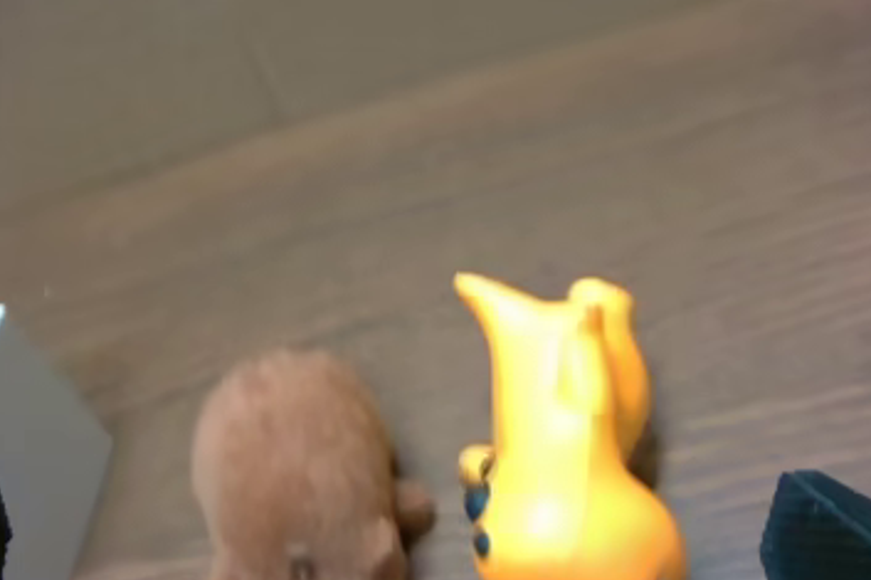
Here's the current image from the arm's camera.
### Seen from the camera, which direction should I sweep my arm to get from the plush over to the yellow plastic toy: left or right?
right

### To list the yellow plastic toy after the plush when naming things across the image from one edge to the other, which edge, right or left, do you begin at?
left

